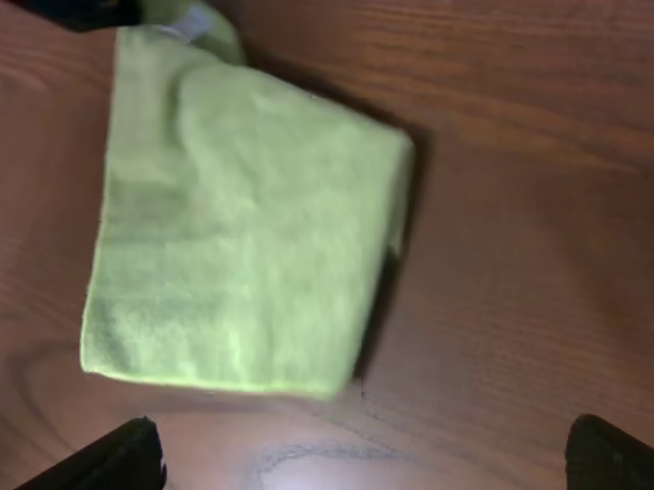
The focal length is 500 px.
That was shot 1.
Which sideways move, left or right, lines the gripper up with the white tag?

left

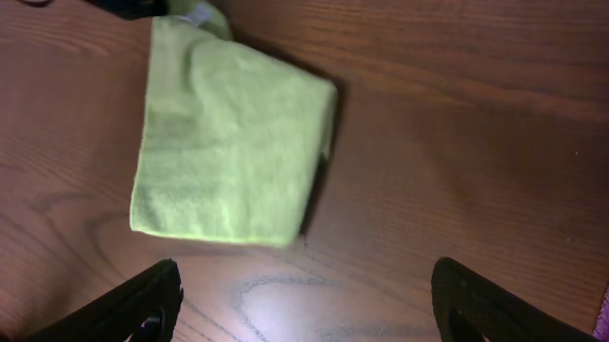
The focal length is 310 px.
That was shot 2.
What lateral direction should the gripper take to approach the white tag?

left

